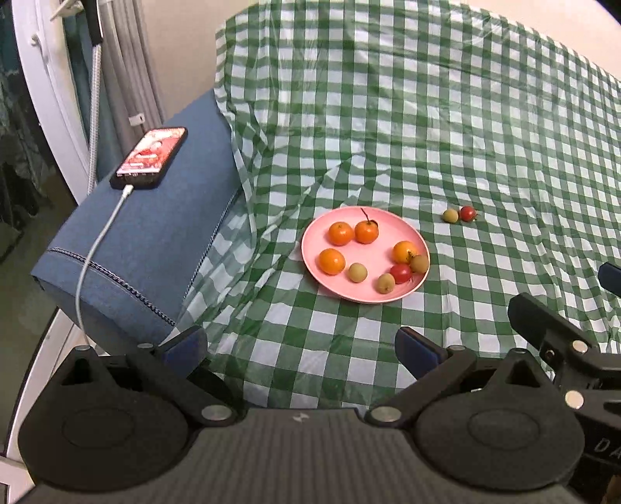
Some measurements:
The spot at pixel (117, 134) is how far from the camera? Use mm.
686 mm
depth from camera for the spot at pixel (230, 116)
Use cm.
48.4 cm
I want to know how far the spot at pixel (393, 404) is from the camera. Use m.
0.062 m
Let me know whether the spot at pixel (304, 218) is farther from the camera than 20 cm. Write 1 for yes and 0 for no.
1
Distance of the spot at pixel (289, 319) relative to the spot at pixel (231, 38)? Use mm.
651 mm
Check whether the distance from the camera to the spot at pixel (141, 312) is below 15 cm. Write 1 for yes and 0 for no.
0
